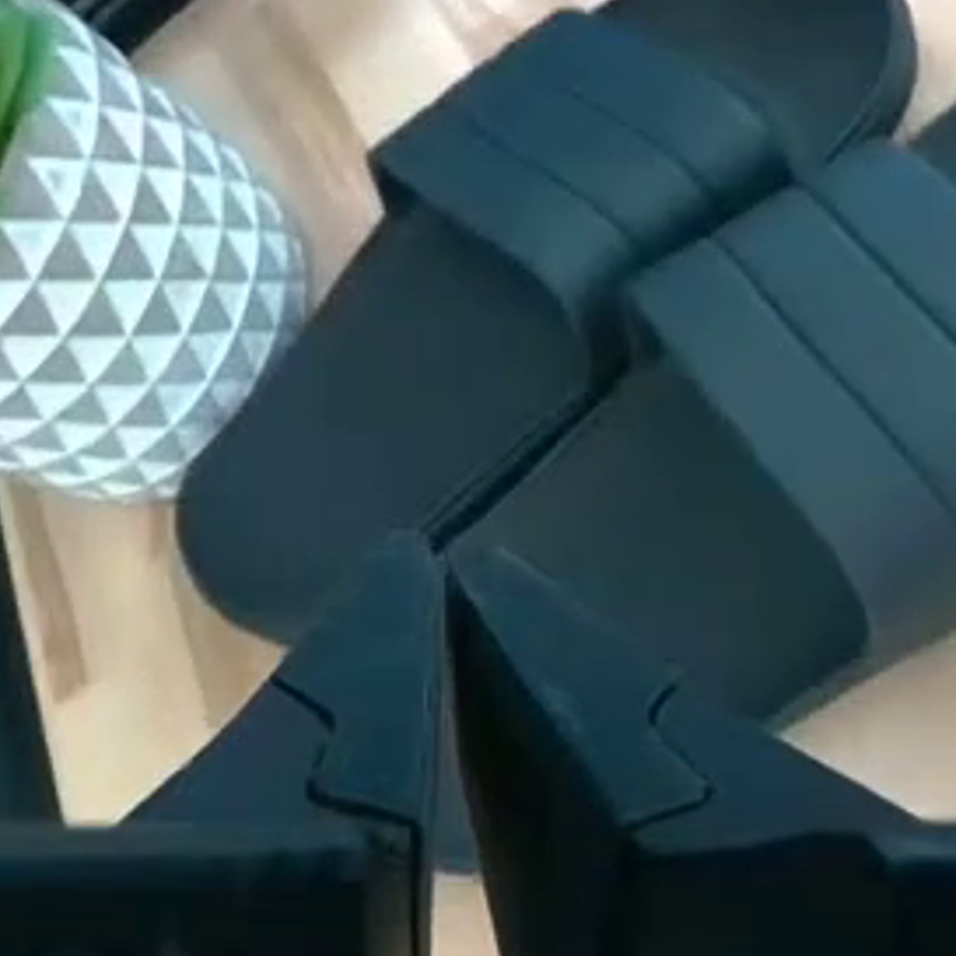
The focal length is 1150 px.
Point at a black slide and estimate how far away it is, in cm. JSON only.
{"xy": [677, 96], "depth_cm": 27.0}
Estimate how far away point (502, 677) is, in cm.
8.0
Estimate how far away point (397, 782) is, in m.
0.063
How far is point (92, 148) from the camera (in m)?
0.296
